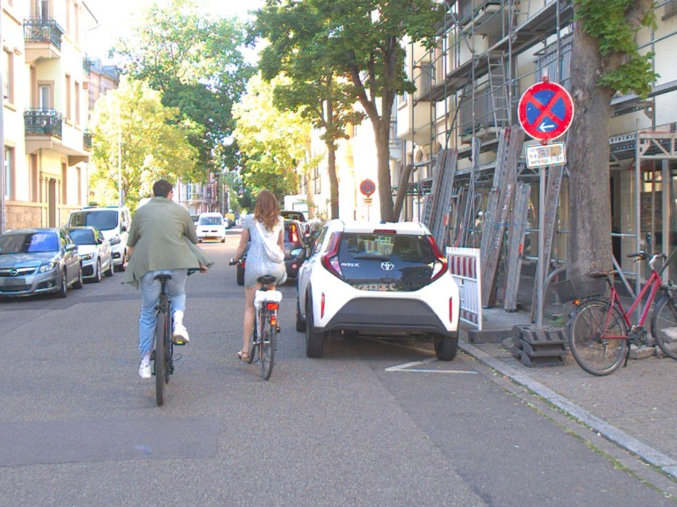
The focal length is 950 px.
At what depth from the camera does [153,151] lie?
6578 centimetres

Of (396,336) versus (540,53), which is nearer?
(396,336)

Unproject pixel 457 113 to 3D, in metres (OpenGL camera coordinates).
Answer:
(3.45, 3.87, -27.70)

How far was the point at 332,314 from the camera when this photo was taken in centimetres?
1041

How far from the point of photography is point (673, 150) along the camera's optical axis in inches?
549

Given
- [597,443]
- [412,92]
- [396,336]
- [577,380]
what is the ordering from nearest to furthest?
[597,443], [577,380], [396,336], [412,92]

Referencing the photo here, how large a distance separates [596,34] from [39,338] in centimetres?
821

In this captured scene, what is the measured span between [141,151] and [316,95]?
30.8 metres

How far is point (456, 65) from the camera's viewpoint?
1091 inches

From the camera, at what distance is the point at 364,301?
411 inches

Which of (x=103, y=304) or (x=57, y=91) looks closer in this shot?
(x=103, y=304)

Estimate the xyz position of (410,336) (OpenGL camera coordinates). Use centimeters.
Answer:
(79, -88, -1066)

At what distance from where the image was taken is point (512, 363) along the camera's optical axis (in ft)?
34.6

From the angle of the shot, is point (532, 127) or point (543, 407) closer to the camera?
point (543, 407)

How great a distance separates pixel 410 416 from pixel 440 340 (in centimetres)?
326

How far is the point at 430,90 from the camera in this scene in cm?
3338

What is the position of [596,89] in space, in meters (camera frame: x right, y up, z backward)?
(2.87, 1.74, -10.71)

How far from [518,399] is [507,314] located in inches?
281

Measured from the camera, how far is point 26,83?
35.5 metres

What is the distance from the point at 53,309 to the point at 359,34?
8.99 metres

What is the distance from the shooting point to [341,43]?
69.5 feet

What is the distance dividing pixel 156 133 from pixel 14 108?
33.5 meters

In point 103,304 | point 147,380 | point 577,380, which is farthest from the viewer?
point 103,304
